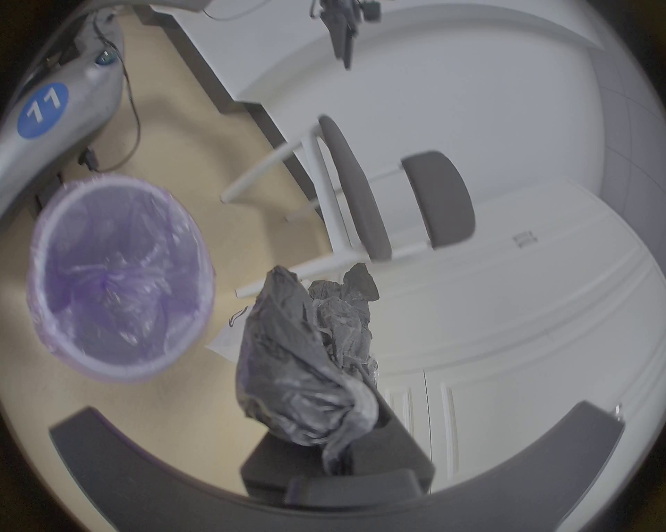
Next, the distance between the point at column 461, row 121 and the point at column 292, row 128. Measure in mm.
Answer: The distance is about 995 millimeters.
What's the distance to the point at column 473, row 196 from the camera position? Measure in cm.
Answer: It's 103.6 centimeters away.
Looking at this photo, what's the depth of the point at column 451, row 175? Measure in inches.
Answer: The point at column 451, row 175 sits about 22.8 inches away.
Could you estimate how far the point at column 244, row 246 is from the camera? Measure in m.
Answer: Looks like 0.606 meters.
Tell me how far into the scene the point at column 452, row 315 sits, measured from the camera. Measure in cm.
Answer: I'd estimate 57.5 centimeters.
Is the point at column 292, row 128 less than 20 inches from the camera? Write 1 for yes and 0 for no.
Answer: 0
